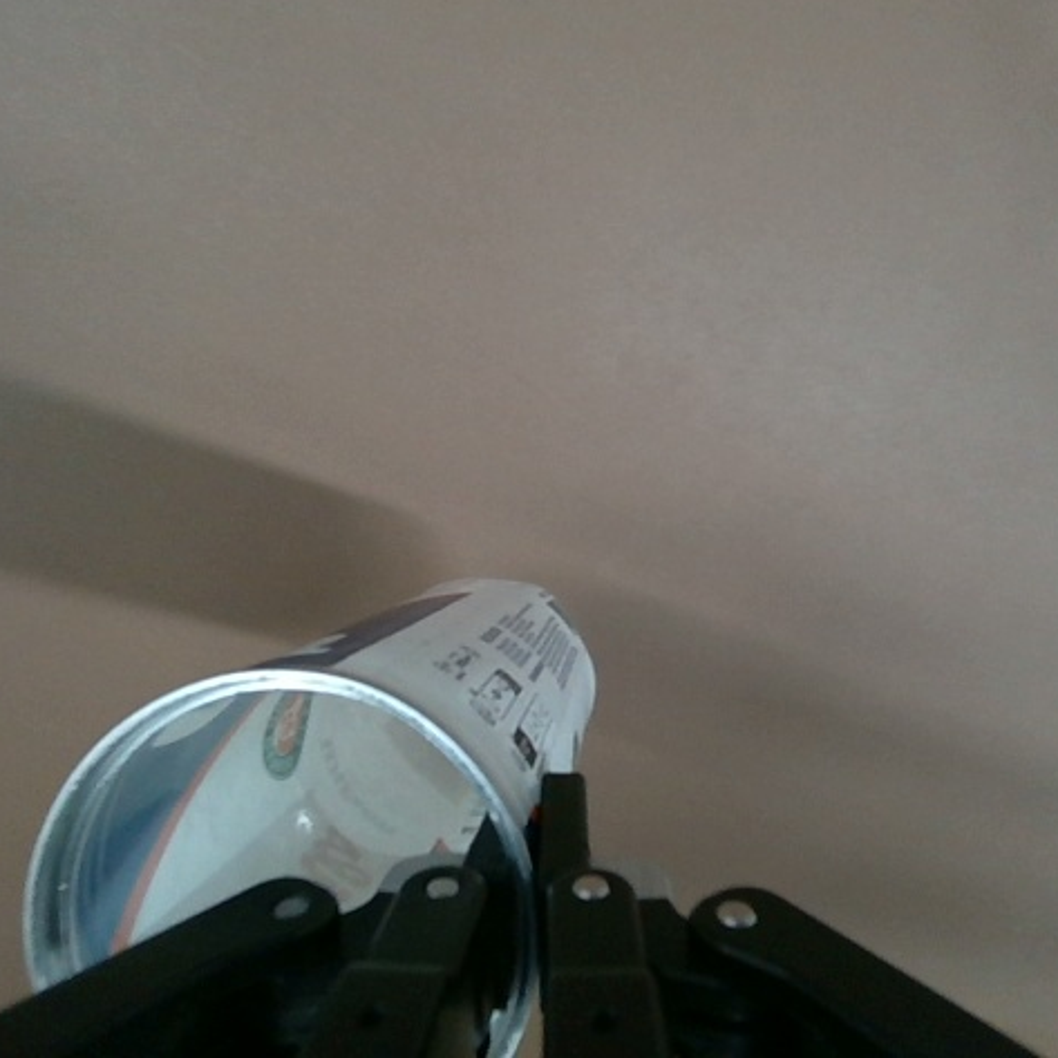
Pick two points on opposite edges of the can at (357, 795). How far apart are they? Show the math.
True size ≈ 7.4 cm
Edges: (86, 757), (526, 820)
Size in the image = √((526 − 86)² + (820 − 757)²) = 444 px
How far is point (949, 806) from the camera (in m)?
0.535
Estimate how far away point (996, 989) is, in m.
0.593
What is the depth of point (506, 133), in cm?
36.9
